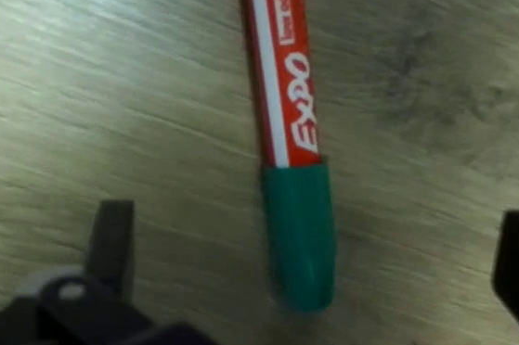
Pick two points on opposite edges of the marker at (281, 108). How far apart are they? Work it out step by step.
Real span ≈ 1.9 cm
Edges: (255, 112), (313, 105)
Span in the image = √((313 - 255)² + (112 - 105)²) = 58 px
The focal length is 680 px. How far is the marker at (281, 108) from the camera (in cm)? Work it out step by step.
Distance from the camera = focal length × real span / span in the image = 680 × 1.9 / 58 = 22.3 cm
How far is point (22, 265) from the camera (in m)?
0.226
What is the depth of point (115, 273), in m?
0.126
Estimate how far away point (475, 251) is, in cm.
25.0
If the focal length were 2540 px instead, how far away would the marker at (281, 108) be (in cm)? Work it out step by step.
Distance from the camera = focal length × real span / span in the image = 2540 × 1.9 / 58 = 83.2 cm
